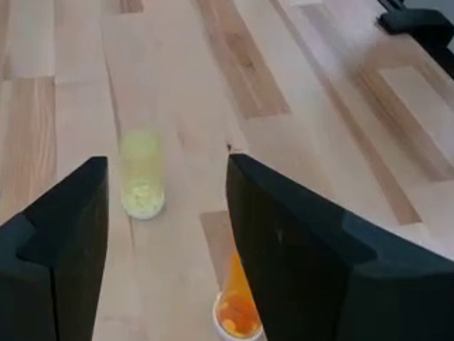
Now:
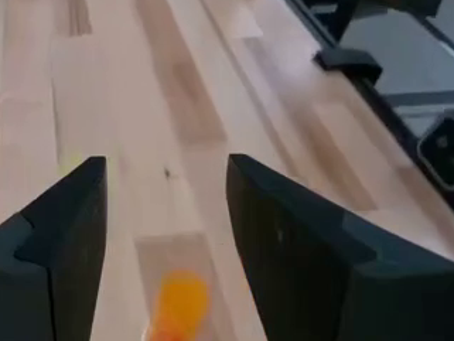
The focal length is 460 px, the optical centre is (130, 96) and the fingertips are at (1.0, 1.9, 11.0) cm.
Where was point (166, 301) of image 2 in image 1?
[236, 274]
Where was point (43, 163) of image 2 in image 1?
[101, 139]
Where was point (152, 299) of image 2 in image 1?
[221, 272]
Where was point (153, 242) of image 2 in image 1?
[219, 218]
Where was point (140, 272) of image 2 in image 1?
[208, 246]
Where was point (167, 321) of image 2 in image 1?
[238, 296]
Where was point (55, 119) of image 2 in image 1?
[112, 96]
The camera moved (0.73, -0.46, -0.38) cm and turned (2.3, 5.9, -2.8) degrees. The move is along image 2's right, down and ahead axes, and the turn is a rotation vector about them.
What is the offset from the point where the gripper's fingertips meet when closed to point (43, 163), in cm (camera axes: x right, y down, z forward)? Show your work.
Same point in image 1: (101, 139)
Lens distortion: small
Corrected for the turn = (101, 139) rotated by (-2.3, -5.9, 2.8) degrees = (50, 156)
Parallax in x = 50 - 43 = 7 px, too small to triangulate
Depth: about 32.8 cm
Right of the camera = (x - centre x) * depth / focal length = (43 - 130) * 32.8 / 460 = -6.2 cm
Down from the camera = (y - centre y) * depth / focal length = (163 - 96) * 32.8 / 460 = 4.8 cm
From the fingertips = (right, down, depth) - fingertips = (-6.2, 4.8, 32.8) - (1.0, 1.9, 11.0) = (-7.2, 2.9, 21.8) cm
Between the fingers? no
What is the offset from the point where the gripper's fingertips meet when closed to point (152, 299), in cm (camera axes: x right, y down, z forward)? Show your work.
Same point in image 1: (221, 272)
Lens distortion: small
Corrected for the turn = (221, 272) rotated by (-2.3, -5.9, 2.8) degrees = (165, 294)
Parallax in x = 165 - 152 = 13 px
Pixels from centre = 165 - 130 = 35 px
Depth = (focal length * move right - pixels from centre * move ahead) / parallax = (460 * 0.73 - 35 * (-0.38)) / 13 = (335.8 - (-13.3)) / 13 = 349.1 / 13 = 26.9 cm
Right of the camera = (x - centre x) * depth / focal length = (152 - 130) * 26.9 / 460 = 1.3 cm
Down from the camera = (y - centre y) * depth / focal length = (299 - 96) * 26.9 / 460 = 11.9 cm
From the fingertips = (right, down, depth) - fingertips = (1.3, 11.9, 26.9) - (1.0, 1.9, 11.0) = (0.3, 10.0, 15.9) cm
Between the fingers? no
